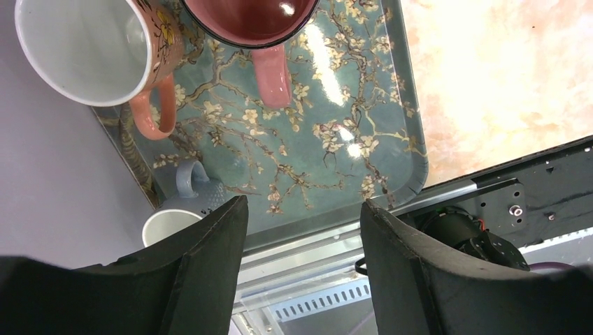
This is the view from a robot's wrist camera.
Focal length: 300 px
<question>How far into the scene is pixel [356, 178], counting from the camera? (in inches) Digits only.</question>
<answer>13.6</answer>
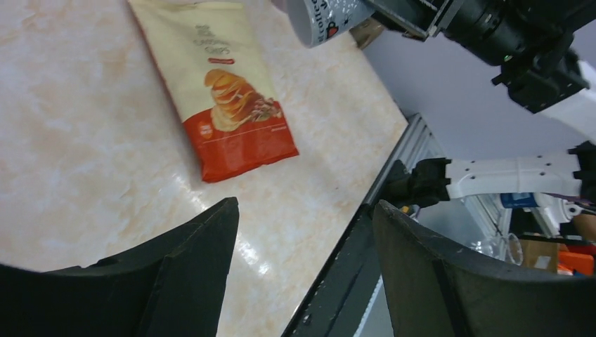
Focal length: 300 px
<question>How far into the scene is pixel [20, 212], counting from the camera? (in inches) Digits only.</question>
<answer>12.3</answer>
